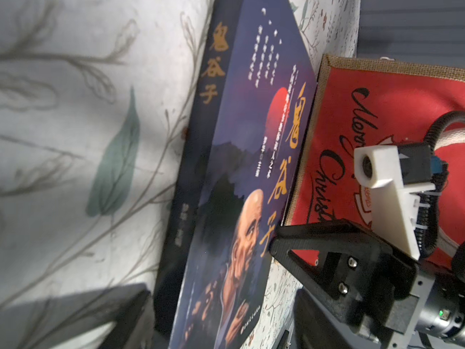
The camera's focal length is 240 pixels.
What is the two-direction offset between the gripper axis and the navy book? Answer in a sentence.

Along its own axes, the gripper should go toward the navy book by 1.7 cm to the right and 6.9 cm up.

Quick check: fingertips to the navy book, along the approach axis, how far? Answer in a sentence.

Projected onto the approach axis, the distance from the fingertips to the navy book comes to 5.7 cm.

